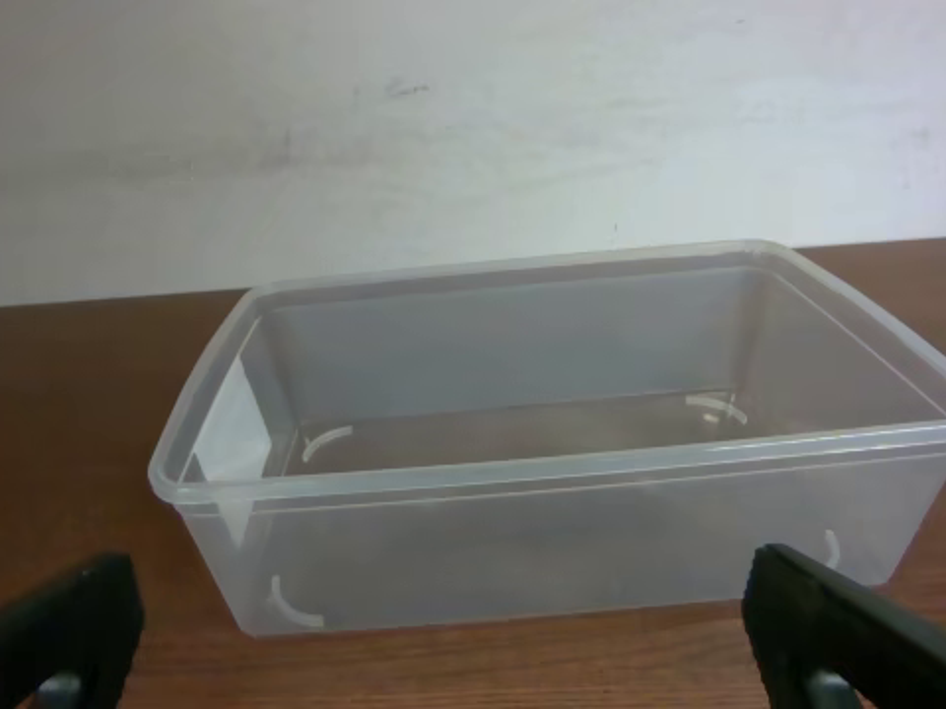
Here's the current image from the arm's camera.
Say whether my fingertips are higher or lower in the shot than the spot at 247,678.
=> higher
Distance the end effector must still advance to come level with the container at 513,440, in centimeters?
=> about 26.0 centimeters
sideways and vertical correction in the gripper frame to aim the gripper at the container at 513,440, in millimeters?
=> 41 millimeters to the right, 147 millimeters down
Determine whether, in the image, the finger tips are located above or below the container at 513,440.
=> below
